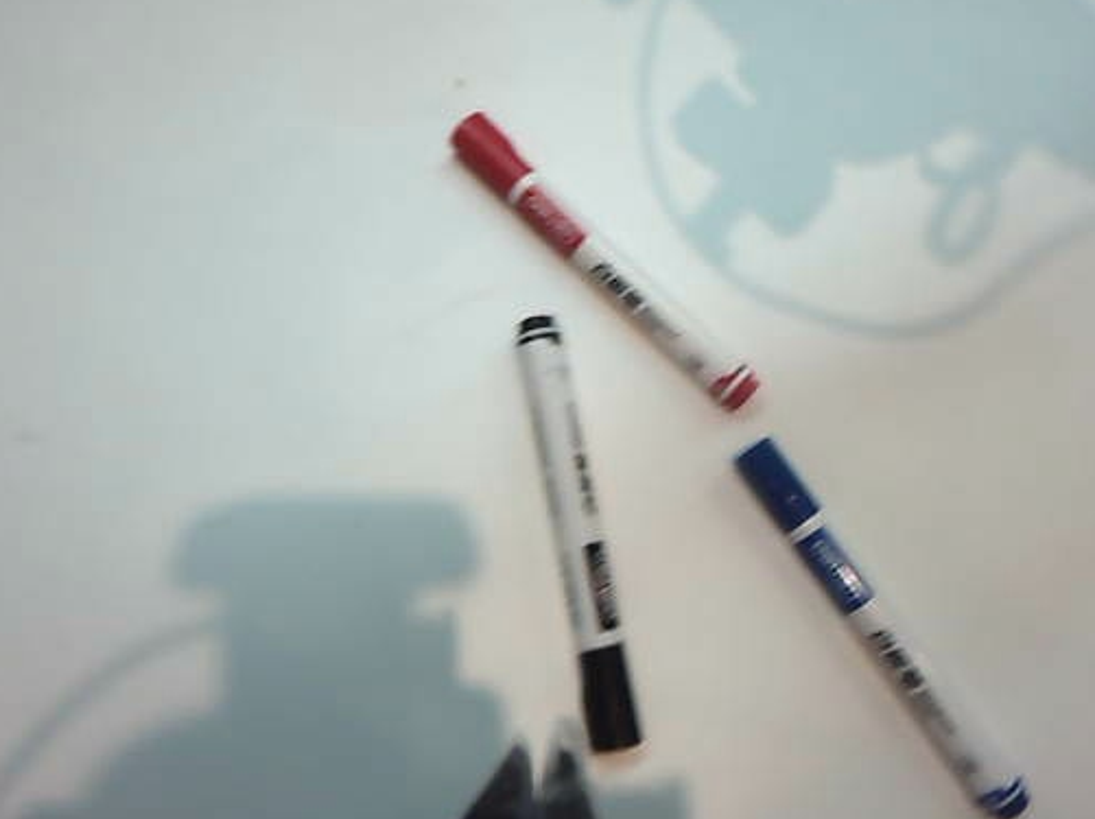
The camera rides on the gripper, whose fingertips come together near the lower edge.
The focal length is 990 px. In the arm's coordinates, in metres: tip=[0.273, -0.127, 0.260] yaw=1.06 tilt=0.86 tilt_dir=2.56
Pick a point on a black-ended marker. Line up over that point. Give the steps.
Black-ended marker: pixel (608, 706)
Where the gripper would land: (533, 761)
Gap right in the picture ≈ 0.023 m
Gap up in the picture ≈ 0.016 m
Picture right, in the arm's axes = (cos(yaw), sin(yaw)) = (cos(1.06), sin(1.06)) = (0.489, 0.872)
Picture up, in the arm's axes = (-sin(yaw), cos(yaw)) = (-0.872, 0.489)
Move = gap right × picture right + gap up × picture up = 0.023 × (0.489, 0.872) + 0.016 × (-0.872, 0.489) = (-0.003, 0.028) m
New position = tip + move = (0.273, -0.127) + (-0.003, 0.028) = (0.270, -0.099) m
Length of the move = √((-0.003)² + 0.028²) = 0.028 m
Lined up already (within 0.02 m)? 0.028 ≥ 0.02, so no
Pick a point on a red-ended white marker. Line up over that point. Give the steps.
Red-ended white marker: pixel (477, 138)
Where the gripper would land: (533, 761)
Gap right in the picture ≈ -0.033 m
Gap up in the picture ≈ 0.210 m
Picture right, in the arm's axes = (cos(yaw), sin(yaw)) = (cos(1.06), sin(1.06)) = (0.489, 0.872)
Picture up, in the arm's axes = (-sin(yaw), cos(yaw)) = (-0.872, 0.489)
Move = gap right × picture right + gap up × picture up = -0.033 × (0.489, 0.872) + 0.210 × (-0.872, 0.489) = (-0.199, 0.074) m
New position = tip + move = (0.273, -0.127) + (-0.199, 0.074) = (0.074, -0.053) m
Length of the move = √((-0.199)² + 0.074²) = 0.212 m
Lined up already (within 0.02 m)? 0.212 ≥ 0.02, so no
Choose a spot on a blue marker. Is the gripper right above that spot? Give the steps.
Blue marker: pixel (993, 782)
Where the gripper would land: (533, 761)
Gap right in the picture ≈ 0.147 m
Gap up in the picture ≈ -0.002 m
Picture right, in the arm's axes = (cos(yaw), sin(yaw)) = (cos(1.06), sin(1.06)) = (0.489, 0.872)
Picture up, in the arm's axes = (-sin(yaw), cos(yaw)) = (-0.872, 0.489)
Move = gap right × picture right + gap up × picture up = 0.147 × (0.489, 0.872) + (-0.002) × (-0.872, 0.489) = (0.074, 0.127) m
New position = tip + move = (0.273, -0.127) + (0.074, 0.127) = (0.347, 0.000) m
Length of the move = √(0.074² + 0.127²) = 0.147 m
Lined up (within 0.02 m)? 0.147 ≥ 0.02, so no
